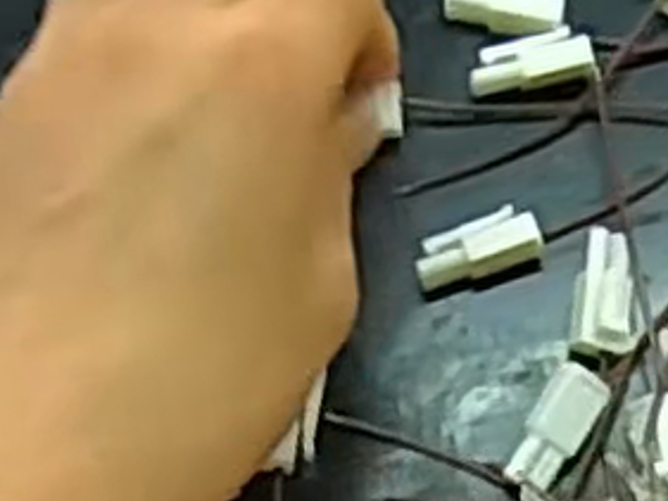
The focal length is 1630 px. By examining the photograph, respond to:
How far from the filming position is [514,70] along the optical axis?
0.33m

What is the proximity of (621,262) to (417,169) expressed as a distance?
0.05 meters

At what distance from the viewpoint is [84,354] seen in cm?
24.8

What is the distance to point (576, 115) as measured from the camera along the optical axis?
34.0 cm

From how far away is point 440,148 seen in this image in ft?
1.11

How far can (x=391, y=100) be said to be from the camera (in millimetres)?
334

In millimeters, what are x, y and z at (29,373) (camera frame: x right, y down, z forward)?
(-46, 19, 249)

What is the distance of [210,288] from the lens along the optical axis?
0.25 metres

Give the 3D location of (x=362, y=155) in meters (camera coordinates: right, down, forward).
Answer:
(0.006, -0.019, 0.327)

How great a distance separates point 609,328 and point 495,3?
3.00 inches

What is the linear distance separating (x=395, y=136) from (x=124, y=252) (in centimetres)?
9.8

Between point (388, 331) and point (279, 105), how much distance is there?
80 mm

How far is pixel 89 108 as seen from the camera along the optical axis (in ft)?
0.86

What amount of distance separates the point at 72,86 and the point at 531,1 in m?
0.11

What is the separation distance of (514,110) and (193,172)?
107 mm

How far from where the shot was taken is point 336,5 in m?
0.28

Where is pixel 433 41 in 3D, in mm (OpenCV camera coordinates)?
(21, -45, 348)

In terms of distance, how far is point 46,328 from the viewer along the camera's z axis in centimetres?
25.2
